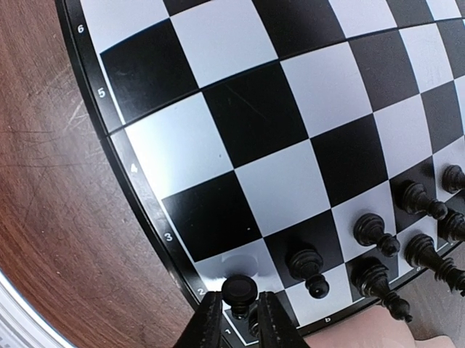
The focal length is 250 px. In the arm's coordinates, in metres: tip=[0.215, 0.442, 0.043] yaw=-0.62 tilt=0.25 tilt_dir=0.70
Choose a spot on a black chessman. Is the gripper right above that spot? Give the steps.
Black chessman: at (368, 228)
Spot straight below the gripper: (240, 304)
Error right in the picture ≈ 0.057 m
Error up in the picture ≈ 0.027 m
Picture right, in the arm's axes = (cos(yaw), sin(yaw)) = (cos(-0.62), sin(-0.62)) = (0.814, -0.581)
Picture up, in the arm's axes = (-sin(yaw), cos(yaw)) = (0.581, 0.814)
Move = error right × picture right + error up × picture up = 0.057 × (0.814, -0.581) + 0.027 × (0.581, 0.814) = (0.062, -0.011) m
Target = tip + move = (0.215, 0.442) + (0.062, -0.011) = (0.277, 0.431) m
Length of the move = √(0.062² + (-0.011)²) = 0.063 m
Lined up (within 0.02 m)? 0.063 ≥ 0.02, so no
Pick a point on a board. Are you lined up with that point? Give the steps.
Board: at (259, 123)
Spot straight below the gripper: (240, 304)
Error right in the picture ≈ 0.008 m
Error up in the picture ≈ 0.071 m
Picture right, in the arm's axes = (cos(yaw), sin(yaw)) = (cos(-0.62), sin(-0.62)) = (0.814, -0.581)
Picture up, in the arm's axes = (-sin(yaw), cos(yaw)) = (0.581, 0.814)
Move = error right × picture right + error up × picture up = 0.008 × (0.814, -0.581) + 0.071 × (0.581, 0.814) = (0.048, 0.053) m
Target = tip + move = (0.215, 0.442) + (0.048, 0.053) = (0.263, 0.495) m
Length of the move = √(0.048² + 0.053²) = 0.072 m
Lined up (within 0.02 m)? 0.072 ≥ 0.02, so no
